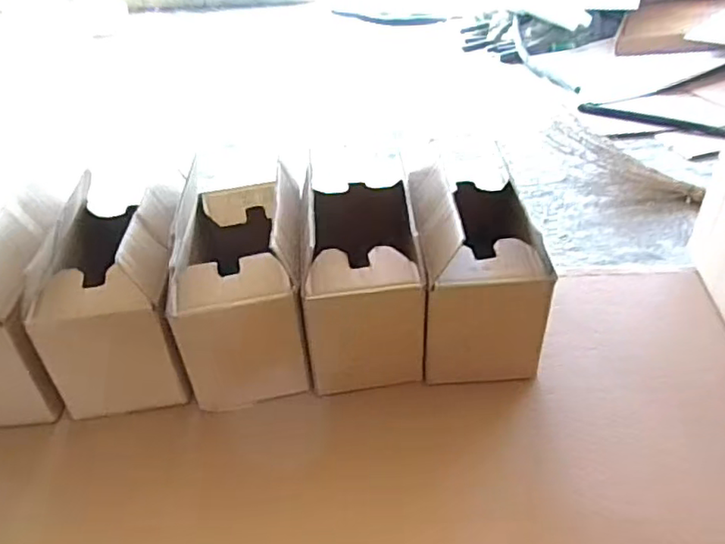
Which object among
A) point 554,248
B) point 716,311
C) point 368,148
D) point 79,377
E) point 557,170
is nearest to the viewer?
point 79,377

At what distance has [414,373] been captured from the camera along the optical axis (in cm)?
72.4

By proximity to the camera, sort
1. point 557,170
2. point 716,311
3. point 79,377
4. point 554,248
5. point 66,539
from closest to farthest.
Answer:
point 66,539 < point 79,377 < point 716,311 < point 554,248 < point 557,170

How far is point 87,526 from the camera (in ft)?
1.97

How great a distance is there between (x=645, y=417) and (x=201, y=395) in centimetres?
51.4

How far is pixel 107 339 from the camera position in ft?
2.07

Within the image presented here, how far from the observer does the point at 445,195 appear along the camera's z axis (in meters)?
0.66

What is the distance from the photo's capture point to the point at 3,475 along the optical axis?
63.4 cm

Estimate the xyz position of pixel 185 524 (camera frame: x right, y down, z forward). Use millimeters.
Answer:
(-192, 274, 653)

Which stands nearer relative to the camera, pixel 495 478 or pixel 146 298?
pixel 146 298

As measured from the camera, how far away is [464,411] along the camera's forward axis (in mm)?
708

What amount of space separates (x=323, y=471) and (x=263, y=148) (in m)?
2.22

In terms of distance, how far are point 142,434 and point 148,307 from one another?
0.496 feet

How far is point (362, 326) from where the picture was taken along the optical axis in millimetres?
727

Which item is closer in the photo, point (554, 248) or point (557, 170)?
point (554, 248)

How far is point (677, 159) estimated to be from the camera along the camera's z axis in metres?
2.60

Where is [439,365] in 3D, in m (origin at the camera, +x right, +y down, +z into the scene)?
(0.091, 0.111, 0.717)

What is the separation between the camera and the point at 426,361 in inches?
28.26

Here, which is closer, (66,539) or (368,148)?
(66,539)

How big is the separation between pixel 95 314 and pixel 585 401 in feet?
1.82

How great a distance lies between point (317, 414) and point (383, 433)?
0.08 m

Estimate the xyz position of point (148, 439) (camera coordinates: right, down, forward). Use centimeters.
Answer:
(-23.5, 18.4, 66.0)

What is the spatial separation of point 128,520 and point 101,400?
0.441 feet
